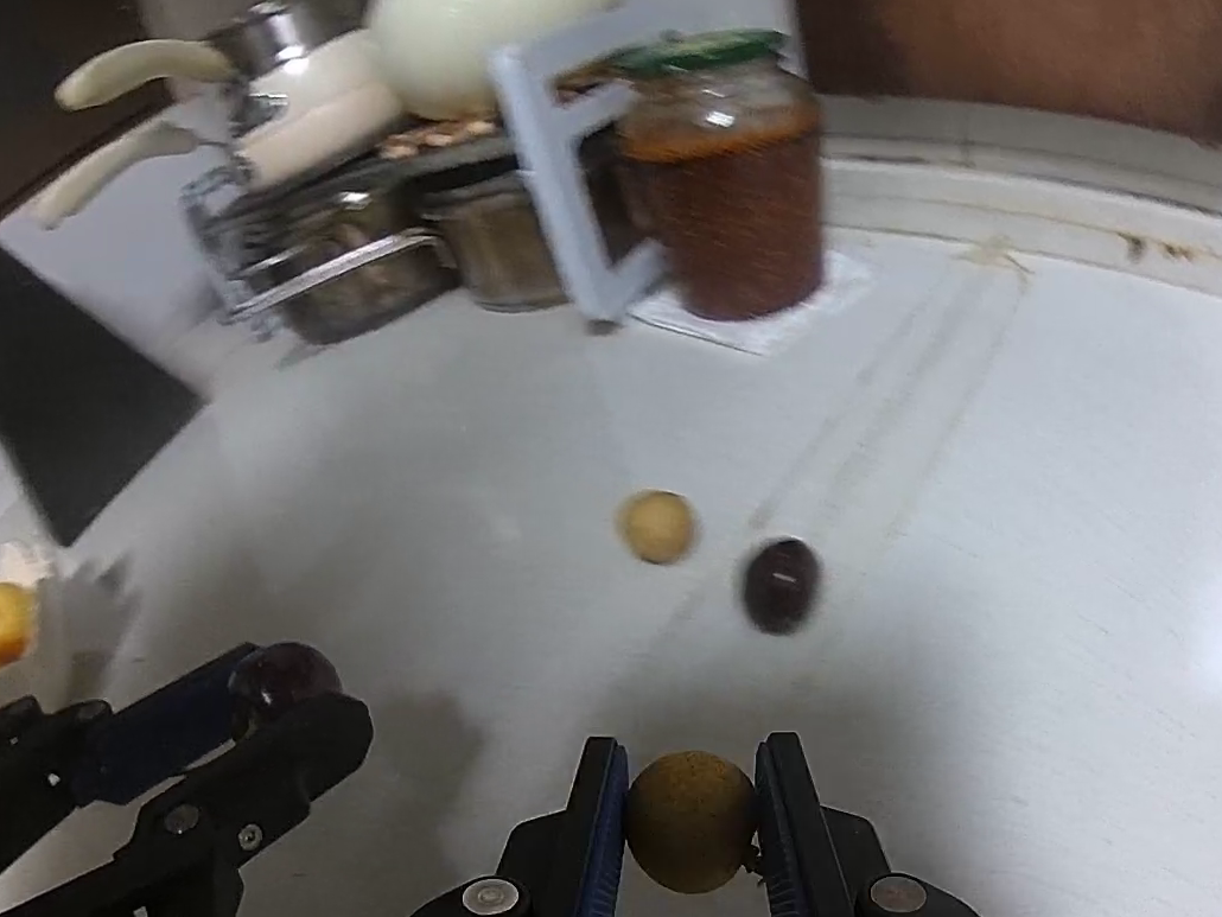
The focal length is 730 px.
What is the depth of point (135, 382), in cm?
43.4
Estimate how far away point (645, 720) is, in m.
0.219
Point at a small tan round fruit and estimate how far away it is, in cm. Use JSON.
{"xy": [687, 806], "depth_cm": 10.9}
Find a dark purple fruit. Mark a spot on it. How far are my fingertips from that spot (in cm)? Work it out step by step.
Where the fingertips would meet: at (694, 766), depth ≈ 12.9 cm
Dark purple fruit: at (780, 580), depth ≈ 21.6 cm
Forward = object depth - fingertip depth = 21.6 - 12.9 = 8.7 cm
Right of the fingertips ≈ 2.6 cm
Down from the fingertips ≈ -3.2 cm
Straight-line distance = √(forward² + right² + down²) = √(8.7² + 2.6² + (-3.2)²) = 9.6 cm
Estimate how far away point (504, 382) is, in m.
0.387
